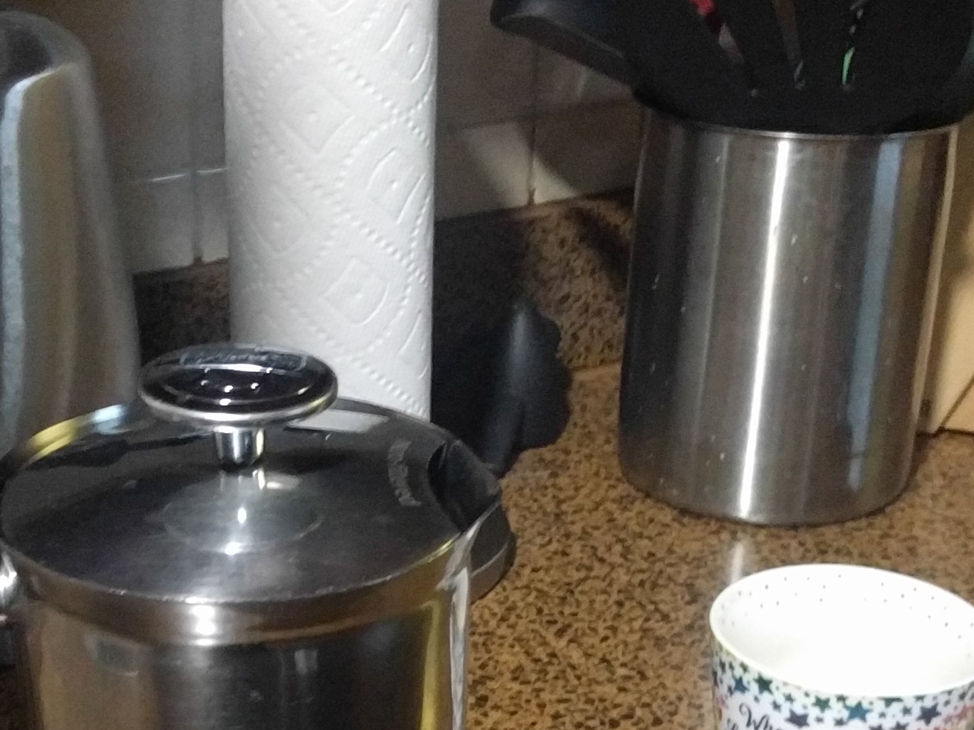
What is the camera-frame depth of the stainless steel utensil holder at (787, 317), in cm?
87.4
